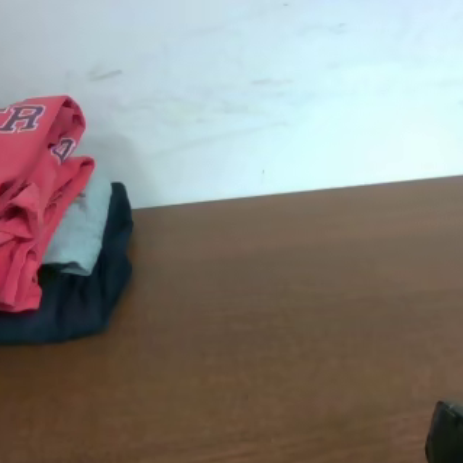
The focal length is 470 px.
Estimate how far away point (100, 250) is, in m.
0.43
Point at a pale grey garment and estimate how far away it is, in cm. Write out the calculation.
Pixel: (74, 247)
Opposite edges: (64, 216), (103, 233)
Apparent size = √((103 - 64)² + (233 - 216)²) = 43 px
Physical size ≈ 3.8 cm
Depth = focal length · physical size / apparent size = 470 · 3.8 / 43 = 41.5 cm
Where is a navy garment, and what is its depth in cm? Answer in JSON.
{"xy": [71, 317], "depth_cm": 38.6}
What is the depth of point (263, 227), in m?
0.55
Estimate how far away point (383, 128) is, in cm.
60.4
